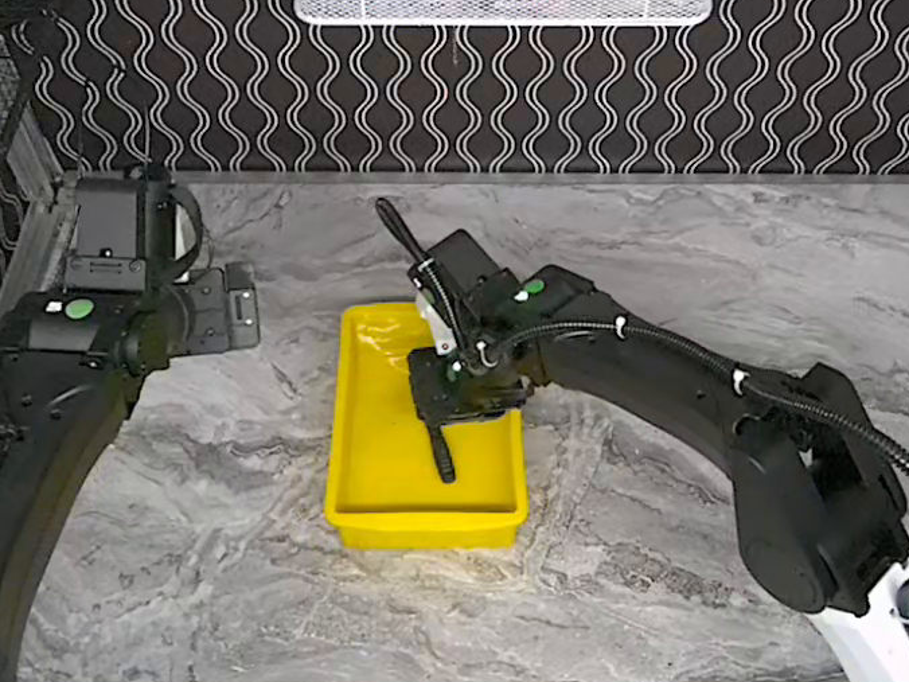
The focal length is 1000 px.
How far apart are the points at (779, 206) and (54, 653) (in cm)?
90.1
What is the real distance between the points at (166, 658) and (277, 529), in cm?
14.6
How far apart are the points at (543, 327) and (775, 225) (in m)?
0.584
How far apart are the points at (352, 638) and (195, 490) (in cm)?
21.7
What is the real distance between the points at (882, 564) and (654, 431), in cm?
16.1
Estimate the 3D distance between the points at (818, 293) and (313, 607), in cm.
64.3
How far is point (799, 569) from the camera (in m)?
0.586
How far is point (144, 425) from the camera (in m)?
1.019
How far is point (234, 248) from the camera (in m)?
1.167
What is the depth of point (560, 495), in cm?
96.5
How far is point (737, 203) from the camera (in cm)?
121.1
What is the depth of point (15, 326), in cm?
57.2
